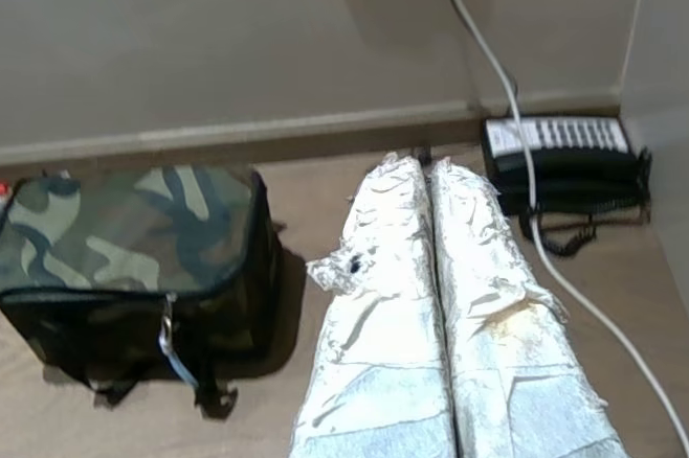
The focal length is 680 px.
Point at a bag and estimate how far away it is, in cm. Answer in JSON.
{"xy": [126, 273], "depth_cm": 74.4}
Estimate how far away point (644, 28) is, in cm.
88.4
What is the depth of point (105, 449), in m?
0.795
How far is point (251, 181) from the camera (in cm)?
82.2
